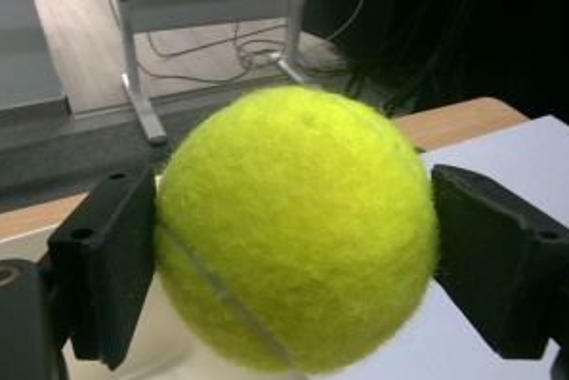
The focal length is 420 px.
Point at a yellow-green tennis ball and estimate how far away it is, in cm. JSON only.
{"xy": [296, 218], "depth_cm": 6.6}
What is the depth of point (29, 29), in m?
1.44
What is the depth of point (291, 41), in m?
1.99
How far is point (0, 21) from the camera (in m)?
1.39
